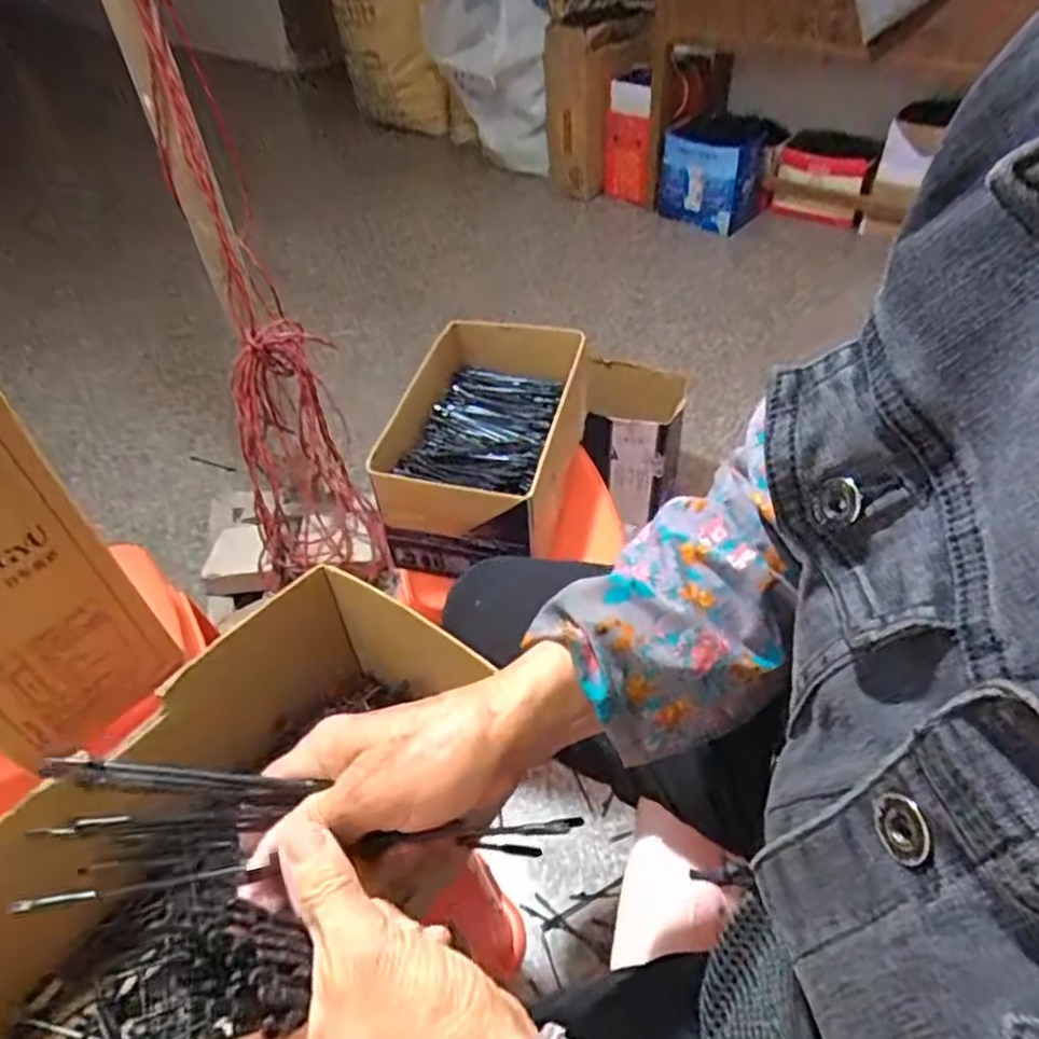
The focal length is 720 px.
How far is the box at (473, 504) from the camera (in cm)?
80.7
